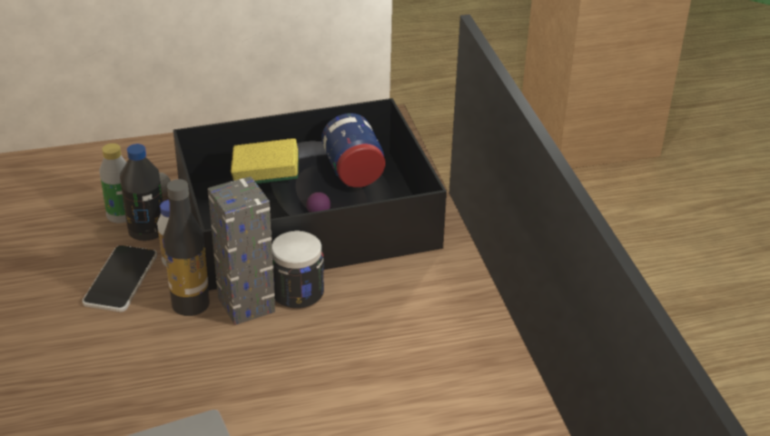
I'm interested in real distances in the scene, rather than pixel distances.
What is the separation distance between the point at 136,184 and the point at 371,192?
1.348 ft

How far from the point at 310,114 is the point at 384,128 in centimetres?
14.8

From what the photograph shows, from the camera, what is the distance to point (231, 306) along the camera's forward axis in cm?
178.6

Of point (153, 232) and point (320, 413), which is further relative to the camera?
point (153, 232)

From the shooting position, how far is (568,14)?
3.229m

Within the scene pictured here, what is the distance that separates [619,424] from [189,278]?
0.686m

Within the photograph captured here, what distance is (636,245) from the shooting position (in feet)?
10.499

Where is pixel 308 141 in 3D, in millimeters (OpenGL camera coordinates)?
(-140, 140, -2115)

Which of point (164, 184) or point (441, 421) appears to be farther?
point (164, 184)

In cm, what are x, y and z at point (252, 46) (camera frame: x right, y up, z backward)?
(-26.6, 34.5, -234.1)

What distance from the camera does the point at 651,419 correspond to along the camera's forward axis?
5.335 feet

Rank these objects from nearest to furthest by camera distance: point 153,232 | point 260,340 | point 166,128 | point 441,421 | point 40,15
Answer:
point 441,421
point 260,340
point 153,232
point 40,15
point 166,128

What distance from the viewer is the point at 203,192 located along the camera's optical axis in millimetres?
2075

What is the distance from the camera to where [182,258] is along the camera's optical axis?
174.8cm

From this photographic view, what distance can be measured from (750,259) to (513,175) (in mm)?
1349

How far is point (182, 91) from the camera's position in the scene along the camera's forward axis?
236.2cm

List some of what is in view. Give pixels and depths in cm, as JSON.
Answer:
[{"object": "jar", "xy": [298, 270], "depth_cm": 178.7}, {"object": "phone", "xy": [120, 278], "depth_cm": 187.5}]

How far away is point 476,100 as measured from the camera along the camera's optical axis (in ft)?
7.291
